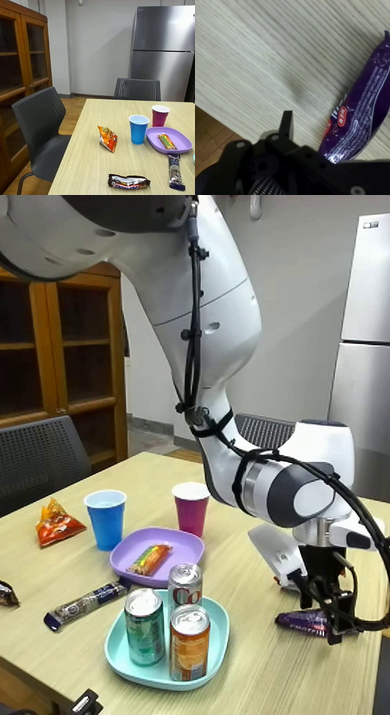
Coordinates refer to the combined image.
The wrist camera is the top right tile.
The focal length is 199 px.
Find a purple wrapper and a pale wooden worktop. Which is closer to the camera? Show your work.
Purple wrapper: pixel (366, 101), depth ≈ 14.6 cm
Pale wooden worktop: pixel (241, 67), depth ≈ 17.6 cm
Depths: 14.6 < 17.6
Answer: purple wrapper
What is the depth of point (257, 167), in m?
0.115
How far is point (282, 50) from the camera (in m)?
0.167
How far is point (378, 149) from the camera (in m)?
0.197
